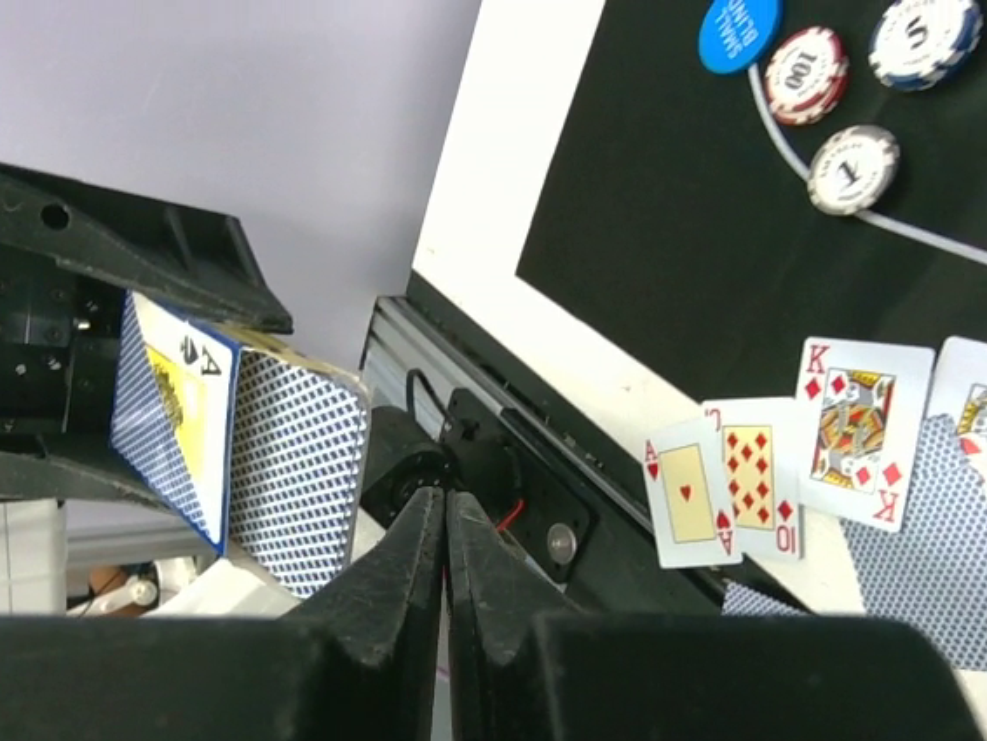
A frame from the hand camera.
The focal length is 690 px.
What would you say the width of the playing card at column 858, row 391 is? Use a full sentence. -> The playing card at column 858, row 391 has a width of 5.3 centimetres.
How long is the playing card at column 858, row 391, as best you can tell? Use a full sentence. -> Based on the photo, the length of the playing card at column 858, row 391 is estimated at 8.7 centimetres.
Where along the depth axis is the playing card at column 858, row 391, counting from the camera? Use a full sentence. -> The playing card at column 858, row 391 appears at a camera distance of 33.6 centimetres.
